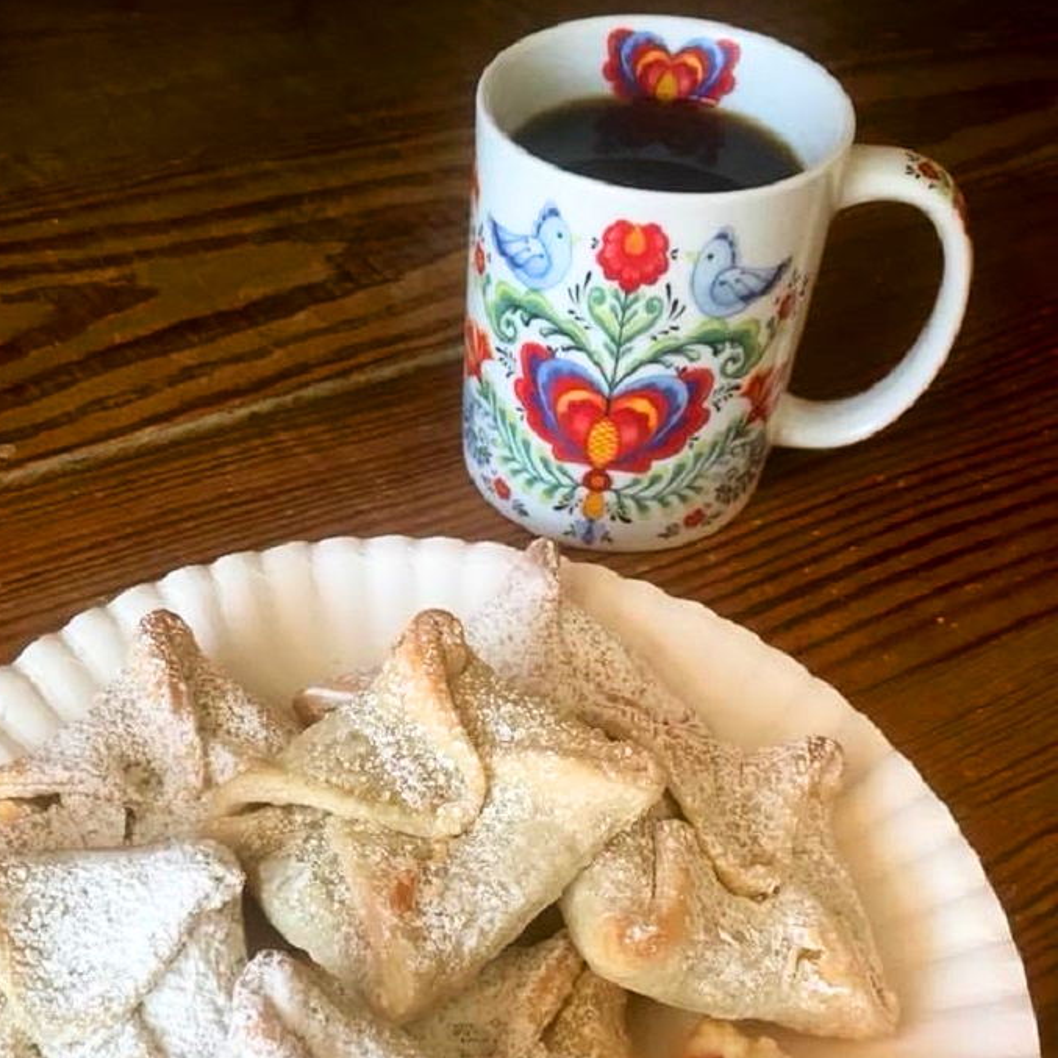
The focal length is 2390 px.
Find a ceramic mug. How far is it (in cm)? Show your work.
Location: (663, 288)
Edge pixels: (568, 536), (763, 38)
Apparent size = √((763 − 568)² + (536 − 38)²) = 535 px
Real size ≈ 11.9 cm
Distance from the camera = focal length × real size ÷ apparent size = 2390 × 11.9 ÷ 535 = 53.2 cm
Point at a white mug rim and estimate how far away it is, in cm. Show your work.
Location: (639, 22)
Edge pixels: (477, 89), (854, 122)
Apparent size = √((854 − 477)² + (122 − 89)²) = 378 px
Real size ≈ 8.1 cm
Distance from the camera = focal length × real size ÷ apparent size = 2390 × 8.1 ÷ 378 = 51.2 cm
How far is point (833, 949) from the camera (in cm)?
45.7
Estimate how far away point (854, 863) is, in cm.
49.5
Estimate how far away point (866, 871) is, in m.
0.493
